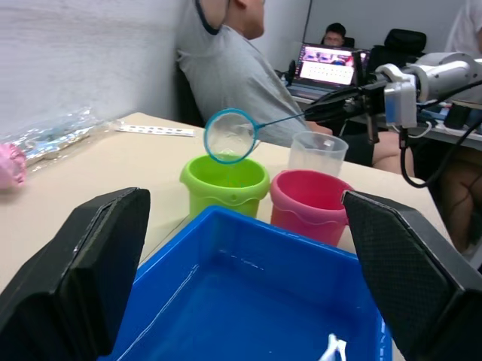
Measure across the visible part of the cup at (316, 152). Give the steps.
Physical size ~ 8.1 cm
Endpoints: (290, 148), (344, 157)
Size in pixels = sqrt((344 - 290)**2 + (157 - 148)**2) = 55 px
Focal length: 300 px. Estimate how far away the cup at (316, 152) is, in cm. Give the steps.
Depth = focal length * physical size / size in pixels = 300 * 8.1 / 55 = 44.2 cm
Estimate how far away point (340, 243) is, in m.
0.40
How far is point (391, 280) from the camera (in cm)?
7.1
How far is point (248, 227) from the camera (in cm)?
30.4
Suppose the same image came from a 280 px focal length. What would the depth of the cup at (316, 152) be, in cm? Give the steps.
Depth = focal length * physical size / size in pixels = 280 * 8.1 / 55 = 41.2 cm
